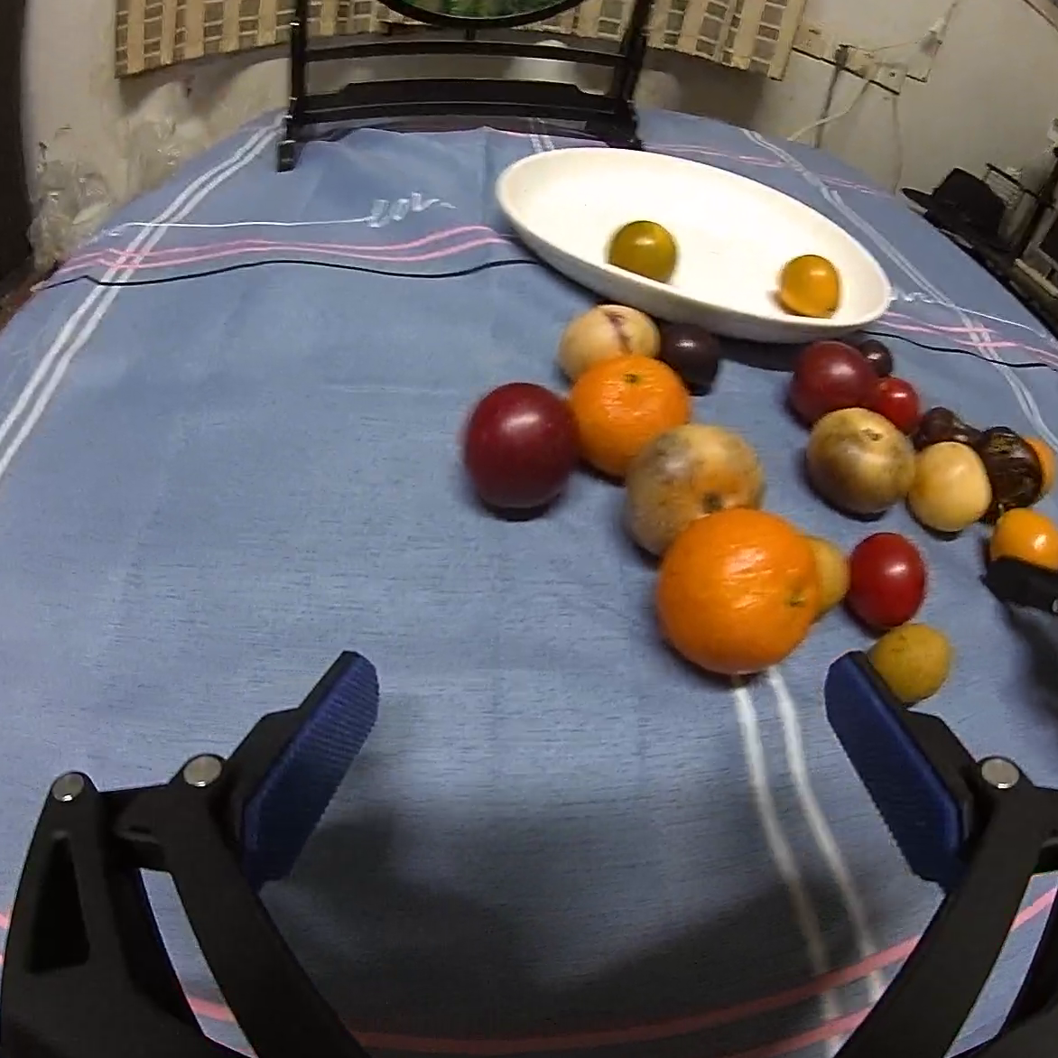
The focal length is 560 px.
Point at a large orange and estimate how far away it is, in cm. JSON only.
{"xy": [736, 590], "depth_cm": 13.1}
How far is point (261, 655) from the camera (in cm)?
13.0
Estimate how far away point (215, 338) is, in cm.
20.7
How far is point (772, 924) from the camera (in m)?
0.103
